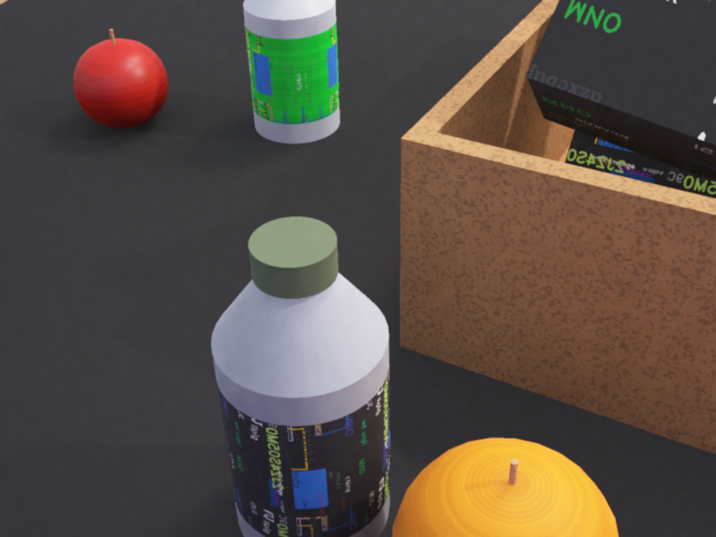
[INFO] camera distance difference pixel <584, 222> vs the bottle at <304, 391>: 6.8 cm
[INFO] pixel <700, 334> distance from lens: 38.5 cm
[INFO] pixel <278, 40> observed depth: 60.4 cm
[INFO] farther from camera (pixel <602, 161> vs pixel <334, 530>): pixel <602, 161>
[INFO] lens-to-pixel <469, 328> distance: 44.7 cm
[INFO] pixel <481, 427> distance from viewpoint: 43.2 cm
